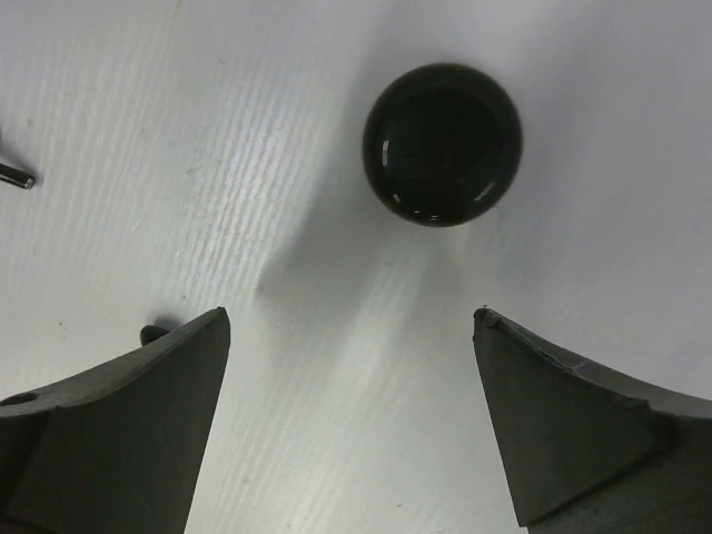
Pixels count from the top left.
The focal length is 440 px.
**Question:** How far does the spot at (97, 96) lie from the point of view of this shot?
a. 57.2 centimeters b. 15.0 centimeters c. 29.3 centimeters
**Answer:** b

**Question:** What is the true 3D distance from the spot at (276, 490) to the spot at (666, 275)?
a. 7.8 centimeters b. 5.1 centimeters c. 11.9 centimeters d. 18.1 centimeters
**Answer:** d

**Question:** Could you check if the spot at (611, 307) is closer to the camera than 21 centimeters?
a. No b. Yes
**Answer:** b

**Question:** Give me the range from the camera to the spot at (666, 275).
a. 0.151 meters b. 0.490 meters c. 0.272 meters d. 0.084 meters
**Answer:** a

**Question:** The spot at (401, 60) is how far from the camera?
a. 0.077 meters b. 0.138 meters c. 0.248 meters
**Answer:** b

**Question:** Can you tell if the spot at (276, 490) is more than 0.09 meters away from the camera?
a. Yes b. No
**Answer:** a

